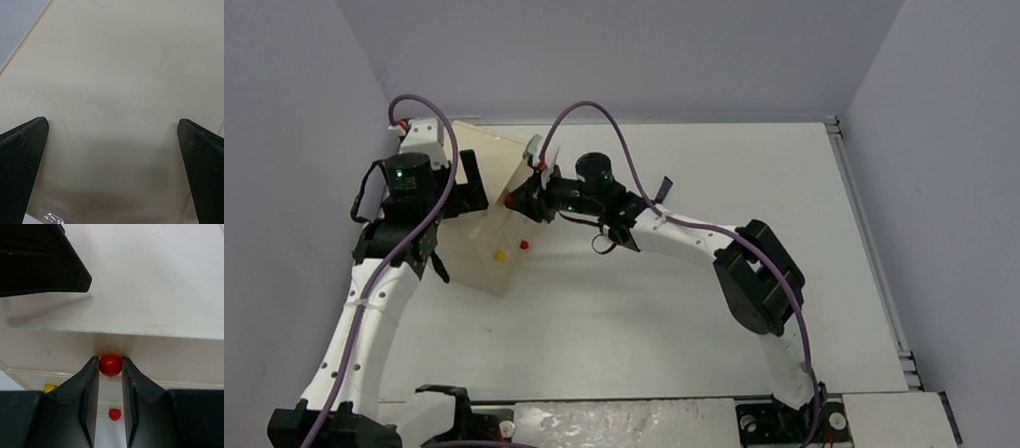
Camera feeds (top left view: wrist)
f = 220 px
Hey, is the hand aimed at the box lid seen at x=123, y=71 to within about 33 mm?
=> Yes
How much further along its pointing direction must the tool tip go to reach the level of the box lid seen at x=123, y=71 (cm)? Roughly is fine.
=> 4
